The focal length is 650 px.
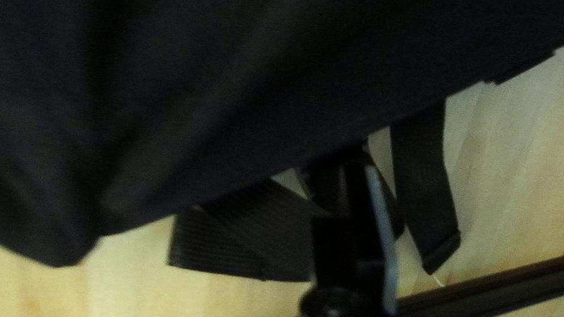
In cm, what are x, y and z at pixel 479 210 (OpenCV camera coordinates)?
(12.0, 3.2, 38.6)

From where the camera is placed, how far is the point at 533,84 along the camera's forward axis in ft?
1.136

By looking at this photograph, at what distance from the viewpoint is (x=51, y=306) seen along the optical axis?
278 millimetres

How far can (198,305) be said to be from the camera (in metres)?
0.318

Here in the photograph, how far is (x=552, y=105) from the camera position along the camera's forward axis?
36.4cm

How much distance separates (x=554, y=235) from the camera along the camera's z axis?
44.2cm

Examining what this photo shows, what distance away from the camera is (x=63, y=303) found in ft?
0.920

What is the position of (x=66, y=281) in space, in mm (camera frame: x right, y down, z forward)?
(-92, 53, 274)

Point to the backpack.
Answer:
(208,24)

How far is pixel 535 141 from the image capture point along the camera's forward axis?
14.73 inches

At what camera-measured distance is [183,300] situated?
1.025ft
